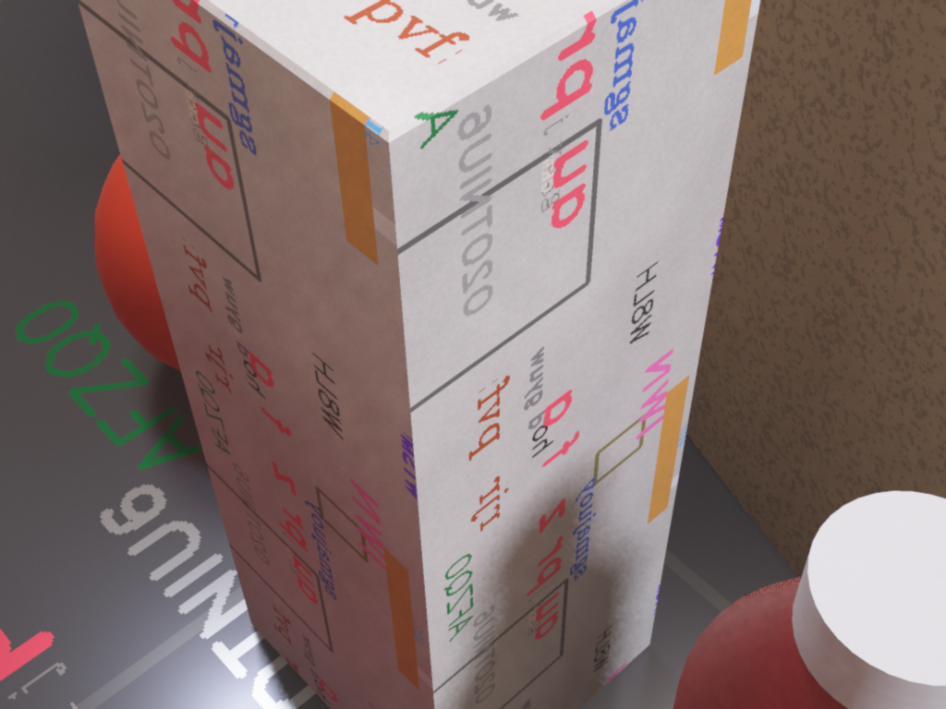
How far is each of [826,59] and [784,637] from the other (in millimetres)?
118

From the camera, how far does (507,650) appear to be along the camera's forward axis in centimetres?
27.2

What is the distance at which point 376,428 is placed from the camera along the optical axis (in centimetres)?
20.5

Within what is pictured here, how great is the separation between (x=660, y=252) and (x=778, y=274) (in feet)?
0.309

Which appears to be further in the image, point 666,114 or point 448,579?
point 448,579

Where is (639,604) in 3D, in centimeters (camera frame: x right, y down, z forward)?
(3.9, 5.8, 31.5)

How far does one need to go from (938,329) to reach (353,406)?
0.119 m

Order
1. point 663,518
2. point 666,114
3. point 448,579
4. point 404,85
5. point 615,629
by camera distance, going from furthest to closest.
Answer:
1. point 615,629
2. point 663,518
3. point 448,579
4. point 666,114
5. point 404,85

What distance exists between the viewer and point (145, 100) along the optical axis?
20.4 centimetres

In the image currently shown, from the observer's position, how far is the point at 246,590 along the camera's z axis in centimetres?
32.9

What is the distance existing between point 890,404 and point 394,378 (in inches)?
5.33

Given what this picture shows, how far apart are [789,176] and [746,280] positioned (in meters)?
0.038

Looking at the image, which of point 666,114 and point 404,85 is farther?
point 666,114

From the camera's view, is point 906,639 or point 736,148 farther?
point 736,148

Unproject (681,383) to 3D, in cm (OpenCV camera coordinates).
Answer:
(3.9, 0.5, 25.6)

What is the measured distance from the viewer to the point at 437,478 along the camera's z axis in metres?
0.209

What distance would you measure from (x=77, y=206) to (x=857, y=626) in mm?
336

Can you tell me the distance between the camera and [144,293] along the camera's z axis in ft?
1.148

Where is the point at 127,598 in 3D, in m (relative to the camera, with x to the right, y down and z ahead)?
(-0.089, 0.063, 0.351)

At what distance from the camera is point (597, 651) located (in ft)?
1.025

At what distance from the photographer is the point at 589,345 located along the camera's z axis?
220 mm

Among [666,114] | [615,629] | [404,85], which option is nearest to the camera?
[404,85]

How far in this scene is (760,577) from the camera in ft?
1.155
